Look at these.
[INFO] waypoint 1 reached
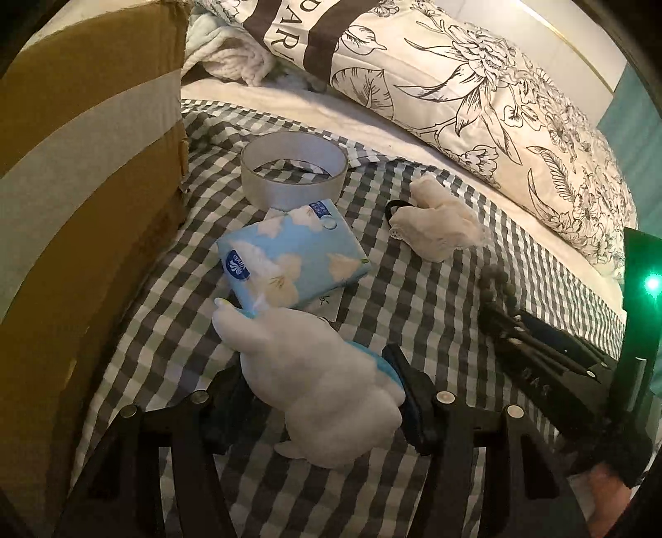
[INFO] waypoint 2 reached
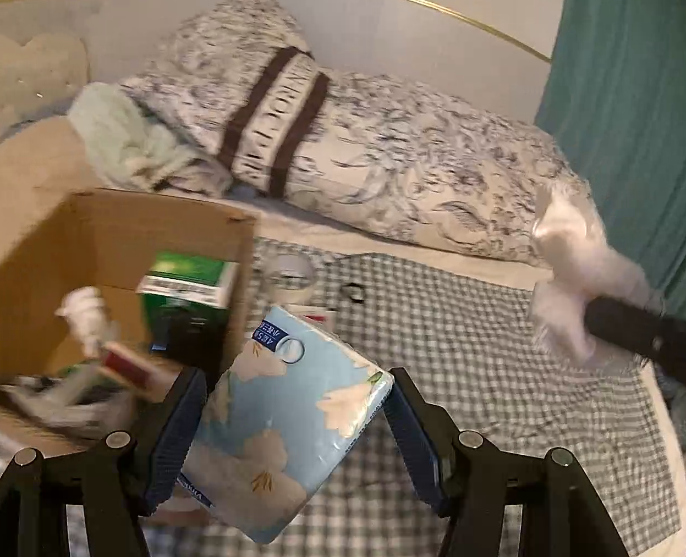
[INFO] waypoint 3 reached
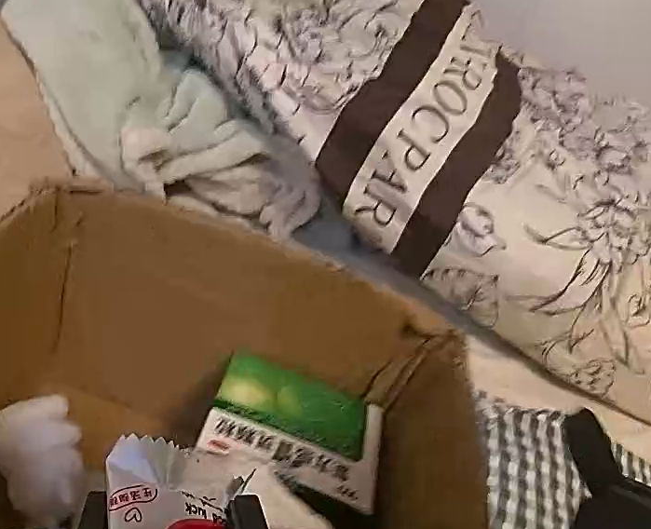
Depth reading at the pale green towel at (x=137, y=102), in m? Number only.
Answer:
0.511
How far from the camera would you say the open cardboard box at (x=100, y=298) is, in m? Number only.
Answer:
0.298
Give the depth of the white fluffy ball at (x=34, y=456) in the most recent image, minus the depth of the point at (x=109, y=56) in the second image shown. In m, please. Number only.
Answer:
-0.741
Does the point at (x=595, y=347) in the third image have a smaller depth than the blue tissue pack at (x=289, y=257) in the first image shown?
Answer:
Nope
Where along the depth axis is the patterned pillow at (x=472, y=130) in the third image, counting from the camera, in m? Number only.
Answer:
0.500
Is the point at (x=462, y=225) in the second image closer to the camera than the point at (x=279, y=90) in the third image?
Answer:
Nope
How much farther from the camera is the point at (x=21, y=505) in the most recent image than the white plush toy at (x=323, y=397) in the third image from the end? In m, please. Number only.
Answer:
0.156
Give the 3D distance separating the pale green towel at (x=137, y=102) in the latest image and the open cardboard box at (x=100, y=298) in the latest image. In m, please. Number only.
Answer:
0.280
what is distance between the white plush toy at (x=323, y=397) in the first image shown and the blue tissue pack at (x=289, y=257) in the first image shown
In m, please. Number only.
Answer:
0.074
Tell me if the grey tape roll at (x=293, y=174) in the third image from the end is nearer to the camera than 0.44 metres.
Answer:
Yep
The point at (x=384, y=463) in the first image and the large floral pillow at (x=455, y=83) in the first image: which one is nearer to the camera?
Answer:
point at (x=384, y=463) in the first image
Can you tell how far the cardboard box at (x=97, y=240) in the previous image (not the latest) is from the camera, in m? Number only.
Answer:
0.328
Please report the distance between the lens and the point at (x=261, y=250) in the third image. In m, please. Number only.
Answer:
0.279
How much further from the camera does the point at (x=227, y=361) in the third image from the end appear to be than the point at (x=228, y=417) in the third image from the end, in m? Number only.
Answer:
0.046
